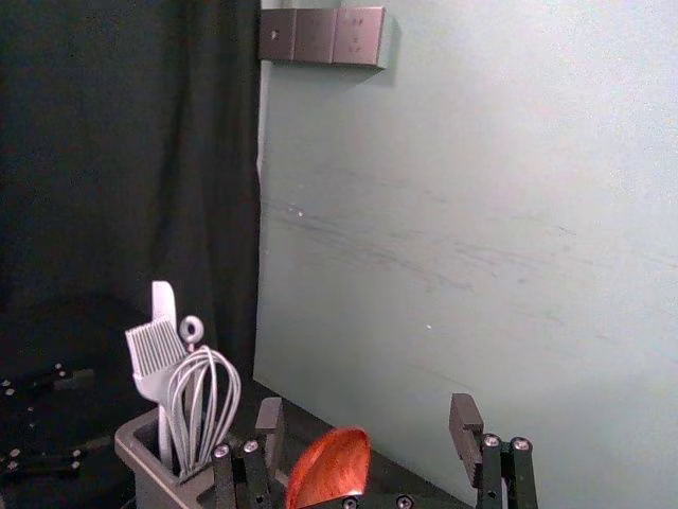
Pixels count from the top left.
<question>Need depth of the spot at pixel 424,414 from the camera. A rough figure will do.</question>
<answer>Around 829 millimetres</answer>
<question>Work out how far the spot at pixel 303,339 is from the spot at pixel 142,228. A rough figure will do.</question>
<answer>Around 423 millimetres</answer>
<question>How far away from the viewer does the spot at pixel 303,339 sit? A rough figure will do.</question>
<answer>Around 969 millimetres</answer>
<question>How far does the camera sit from the spot at pixel 290,357? A rough figure will do.</question>
<answer>Around 1006 millimetres</answer>
<question>Could you estimate how far the spot at pixel 142,228 is from the camera? A rough figure will do.</question>
<answer>Around 846 millimetres</answer>
